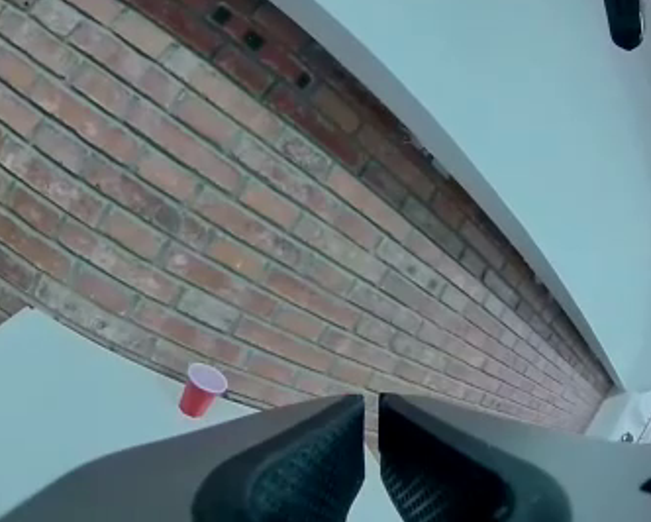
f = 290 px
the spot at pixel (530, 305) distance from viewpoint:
97.6 cm
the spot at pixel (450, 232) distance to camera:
75.9 cm
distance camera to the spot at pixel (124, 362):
53.9 cm
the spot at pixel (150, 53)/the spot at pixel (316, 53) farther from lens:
The spot at pixel (316, 53)
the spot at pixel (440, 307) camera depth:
80.7 cm
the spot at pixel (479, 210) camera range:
77.8 cm
